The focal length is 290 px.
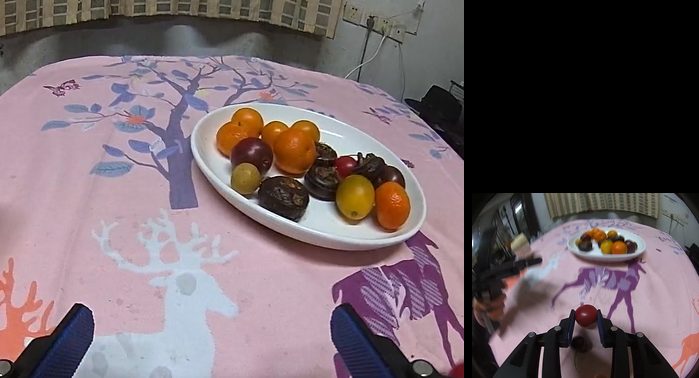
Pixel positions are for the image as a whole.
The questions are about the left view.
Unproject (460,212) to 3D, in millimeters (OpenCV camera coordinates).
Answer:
(320, 20, 314)

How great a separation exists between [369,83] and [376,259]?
120.7cm

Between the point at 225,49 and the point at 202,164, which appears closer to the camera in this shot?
the point at 202,164

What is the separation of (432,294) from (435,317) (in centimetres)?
2.2

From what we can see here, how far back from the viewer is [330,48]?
106.9 centimetres

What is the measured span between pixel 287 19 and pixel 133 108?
2.374 ft

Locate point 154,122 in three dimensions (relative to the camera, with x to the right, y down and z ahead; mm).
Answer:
(-97, -86, 356)

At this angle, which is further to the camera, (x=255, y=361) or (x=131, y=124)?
(x=131, y=124)

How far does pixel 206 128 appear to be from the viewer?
12.22 inches

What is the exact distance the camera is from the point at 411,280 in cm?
21.2

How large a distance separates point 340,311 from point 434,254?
0.22 metres

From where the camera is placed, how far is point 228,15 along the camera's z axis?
0.88 metres

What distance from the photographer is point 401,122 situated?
0.55m

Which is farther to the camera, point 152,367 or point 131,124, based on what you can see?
point 131,124

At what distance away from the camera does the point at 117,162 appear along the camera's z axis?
0.918ft

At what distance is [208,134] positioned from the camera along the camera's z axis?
1.019 ft

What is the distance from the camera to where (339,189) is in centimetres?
25.3
